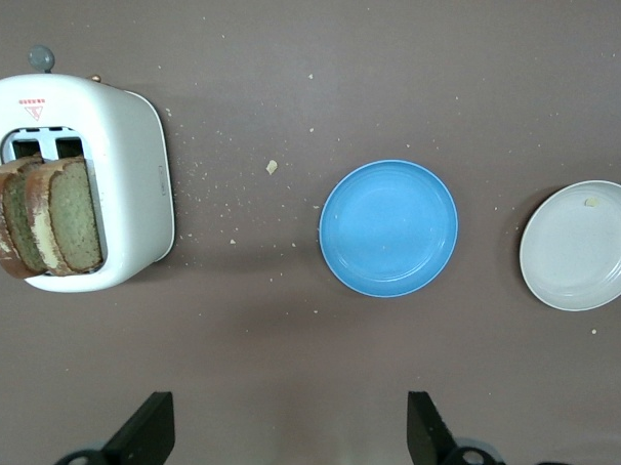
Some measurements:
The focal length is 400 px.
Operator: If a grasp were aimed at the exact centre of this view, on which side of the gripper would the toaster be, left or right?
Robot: left
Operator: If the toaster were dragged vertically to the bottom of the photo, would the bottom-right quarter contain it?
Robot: no
